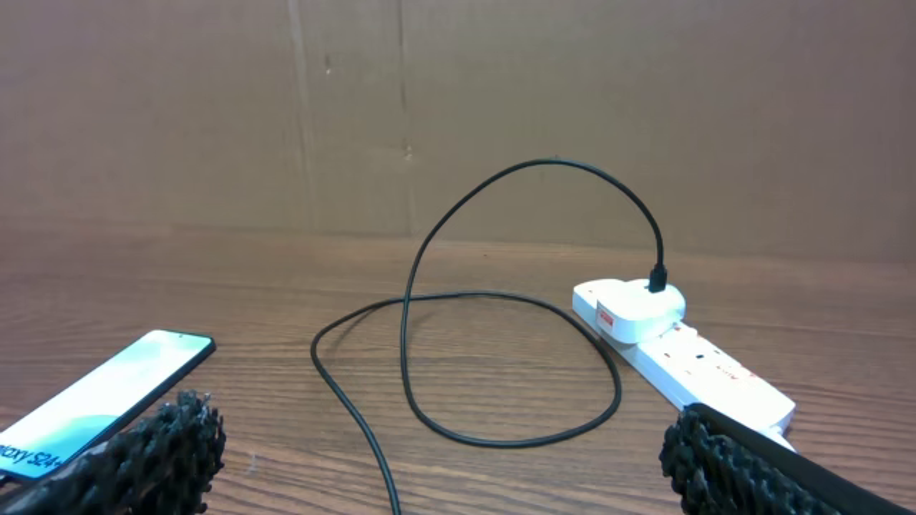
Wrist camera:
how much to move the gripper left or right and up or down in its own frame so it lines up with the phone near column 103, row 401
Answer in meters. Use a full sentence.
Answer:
To center the phone near column 103, row 401 on the tool axis, the gripper moves 0.274 meters left and 0.181 meters down.
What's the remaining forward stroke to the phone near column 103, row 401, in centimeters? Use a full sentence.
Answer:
Along where the gripper points, the separation between its tips and the phone near column 103, row 401 is 20.5 centimeters.
